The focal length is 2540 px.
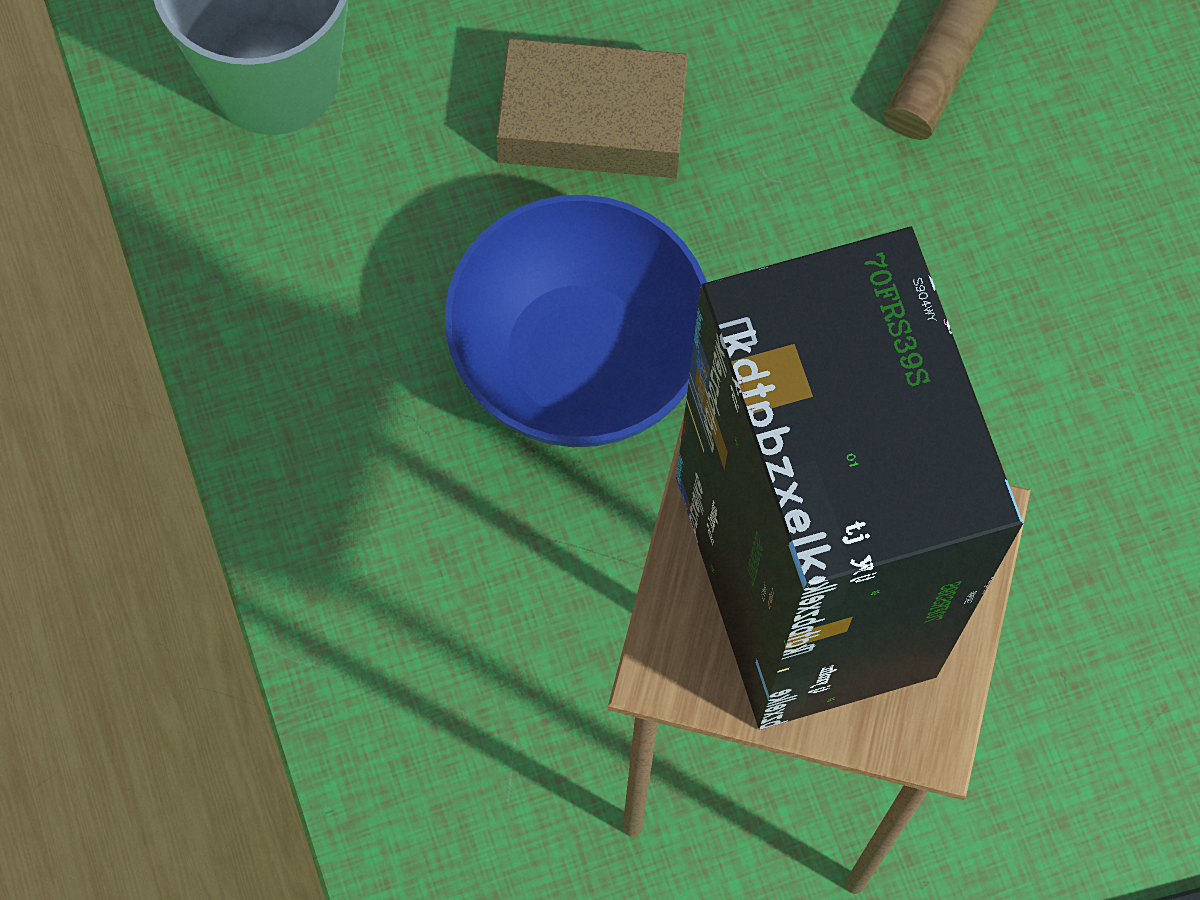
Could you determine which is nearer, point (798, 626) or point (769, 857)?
point (798, 626)

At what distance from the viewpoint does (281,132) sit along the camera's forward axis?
1.207 meters

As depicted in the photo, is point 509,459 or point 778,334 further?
point 509,459

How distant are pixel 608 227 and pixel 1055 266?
0.697 ft

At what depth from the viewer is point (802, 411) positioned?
706mm

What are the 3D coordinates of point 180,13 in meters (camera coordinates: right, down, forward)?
(-0.192, -0.200, 1.161)

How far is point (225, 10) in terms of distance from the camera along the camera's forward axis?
3.949 feet

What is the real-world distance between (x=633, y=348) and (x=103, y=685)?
0.712 m

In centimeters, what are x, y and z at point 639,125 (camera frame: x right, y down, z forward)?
(1.8, -15.1, 118.1)

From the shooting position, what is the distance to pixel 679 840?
3.608ft

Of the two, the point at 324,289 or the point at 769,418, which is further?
the point at 324,289

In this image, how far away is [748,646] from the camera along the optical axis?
82.4 cm

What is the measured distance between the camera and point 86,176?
1876 mm

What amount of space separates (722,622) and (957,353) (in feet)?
0.609

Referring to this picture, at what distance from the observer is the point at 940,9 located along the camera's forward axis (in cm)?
121.3

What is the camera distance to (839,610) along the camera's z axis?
728 mm

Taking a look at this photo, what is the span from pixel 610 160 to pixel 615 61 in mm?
47
